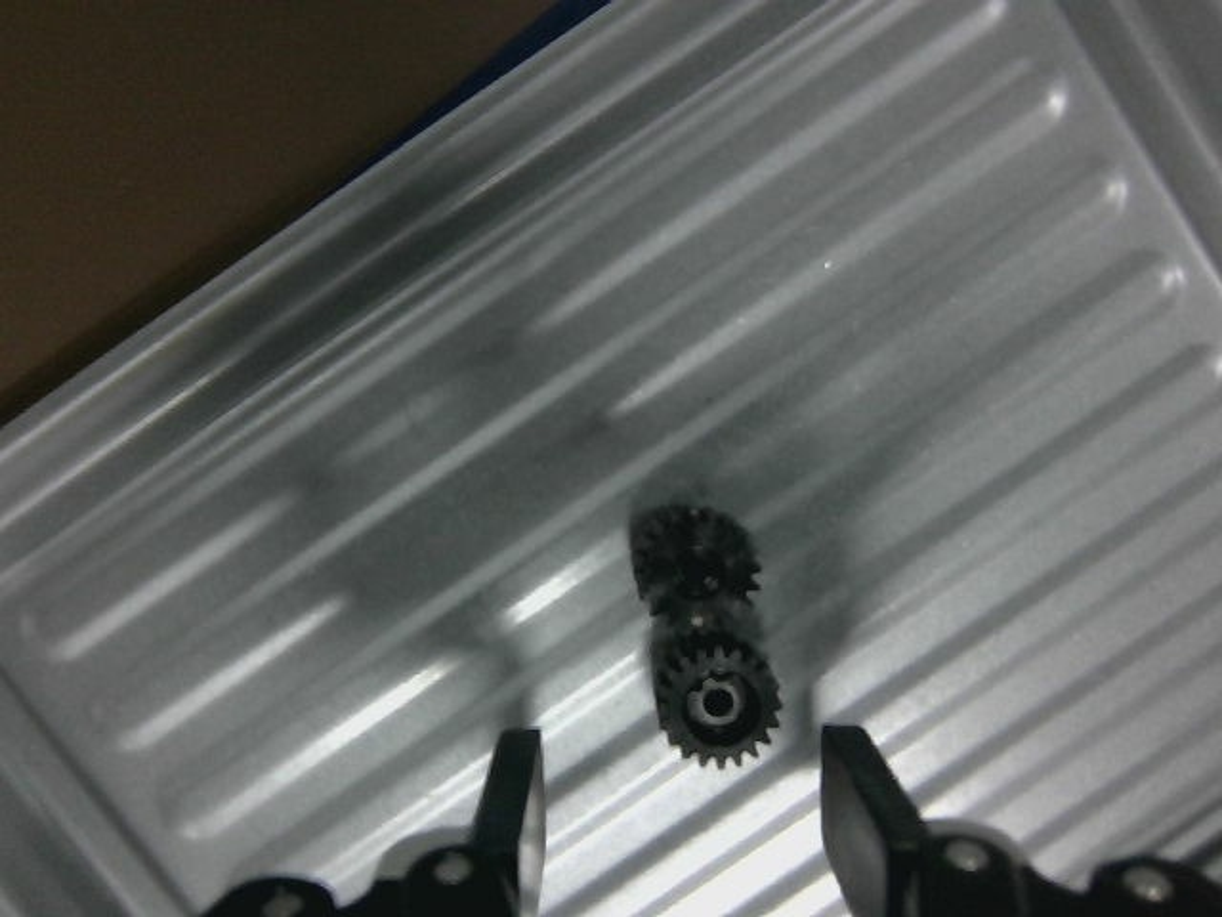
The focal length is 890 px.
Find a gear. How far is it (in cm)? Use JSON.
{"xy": [718, 698], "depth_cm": 15.3}
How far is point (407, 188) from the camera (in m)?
0.153
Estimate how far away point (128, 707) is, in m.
0.157
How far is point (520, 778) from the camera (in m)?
0.137
